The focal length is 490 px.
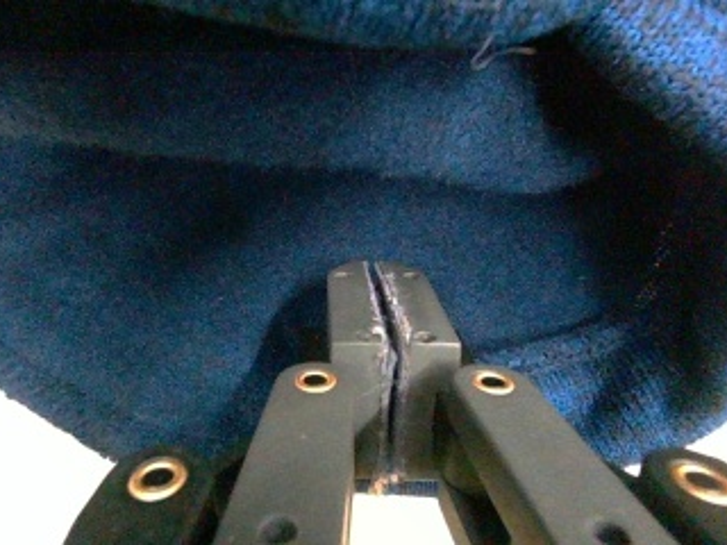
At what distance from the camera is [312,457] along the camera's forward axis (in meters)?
0.058

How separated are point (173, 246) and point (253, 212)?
19 millimetres

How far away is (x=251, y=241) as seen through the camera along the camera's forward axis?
0.107m

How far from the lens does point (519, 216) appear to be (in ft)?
0.368

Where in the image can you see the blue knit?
(303,171)

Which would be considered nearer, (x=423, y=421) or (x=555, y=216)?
(x=423, y=421)

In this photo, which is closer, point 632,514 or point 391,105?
point 632,514

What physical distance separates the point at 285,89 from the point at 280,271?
0.135 ft

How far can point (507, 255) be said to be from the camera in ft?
0.366

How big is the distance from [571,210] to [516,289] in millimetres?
22

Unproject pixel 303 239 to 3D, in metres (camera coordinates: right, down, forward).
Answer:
(-0.013, -0.007, 0.108)

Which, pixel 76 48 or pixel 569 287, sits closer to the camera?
pixel 76 48

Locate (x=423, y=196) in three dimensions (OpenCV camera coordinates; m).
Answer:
(0.013, -0.016, 0.108)

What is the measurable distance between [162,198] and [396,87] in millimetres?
58

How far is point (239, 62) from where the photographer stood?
4.22 inches

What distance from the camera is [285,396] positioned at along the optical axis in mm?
68

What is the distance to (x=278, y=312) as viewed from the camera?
0.107 m

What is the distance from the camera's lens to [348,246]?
0.108m
